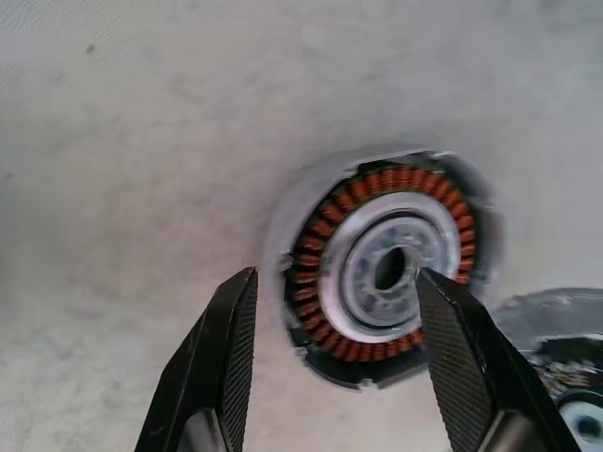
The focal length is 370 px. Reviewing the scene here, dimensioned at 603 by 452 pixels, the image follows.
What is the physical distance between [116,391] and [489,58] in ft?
0.625

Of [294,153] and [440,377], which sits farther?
[294,153]

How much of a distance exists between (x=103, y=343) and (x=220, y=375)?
7.7cm

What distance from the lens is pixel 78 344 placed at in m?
0.120

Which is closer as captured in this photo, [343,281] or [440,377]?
[440,377]

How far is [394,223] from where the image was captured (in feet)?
0.419

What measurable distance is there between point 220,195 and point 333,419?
104 mm

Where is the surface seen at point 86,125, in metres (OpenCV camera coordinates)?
(-0.062, -0.029, 0.106)

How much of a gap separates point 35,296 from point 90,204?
0.108ft

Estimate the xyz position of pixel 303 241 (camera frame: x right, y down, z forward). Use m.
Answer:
(0.001, 0.005, 0.123)

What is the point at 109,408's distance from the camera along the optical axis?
12.9 cm

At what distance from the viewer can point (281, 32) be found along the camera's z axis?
0.121 metres

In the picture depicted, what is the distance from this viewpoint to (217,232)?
128 millimetres

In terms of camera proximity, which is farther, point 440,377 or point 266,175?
point 266,175

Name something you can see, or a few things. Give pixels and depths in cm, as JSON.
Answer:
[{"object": "housing", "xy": [381, 266], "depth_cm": 13.5}]

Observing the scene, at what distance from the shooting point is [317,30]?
0.409 feet

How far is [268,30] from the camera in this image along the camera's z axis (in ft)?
0.391

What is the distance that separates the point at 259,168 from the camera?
128 mm
